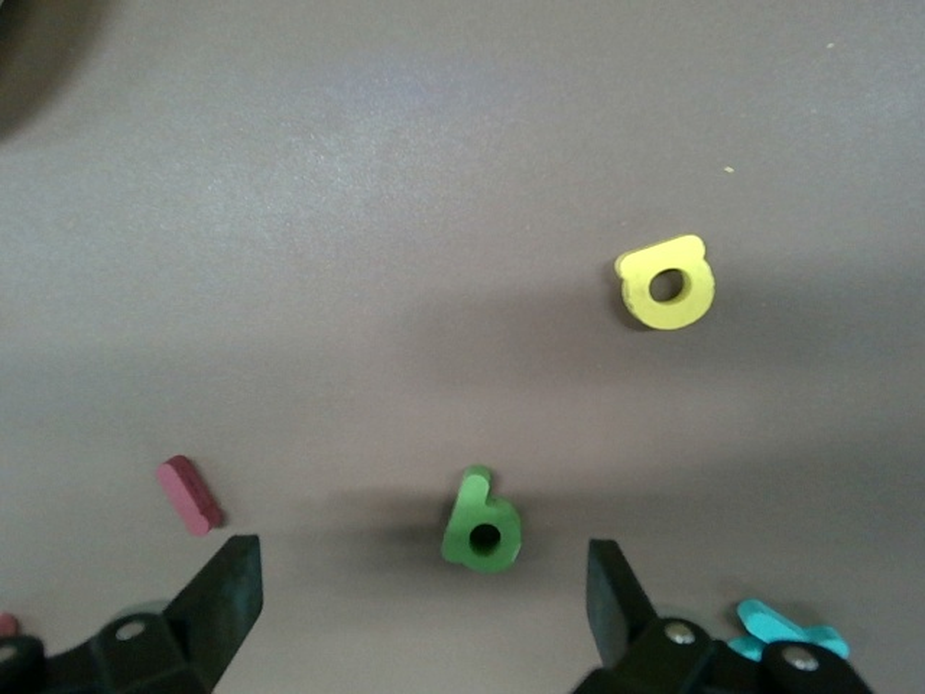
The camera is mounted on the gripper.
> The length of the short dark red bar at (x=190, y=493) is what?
2.8 cm.
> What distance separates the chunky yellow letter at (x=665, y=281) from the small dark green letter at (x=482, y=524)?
9.8 cm.
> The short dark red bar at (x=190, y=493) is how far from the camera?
19.0 cm.
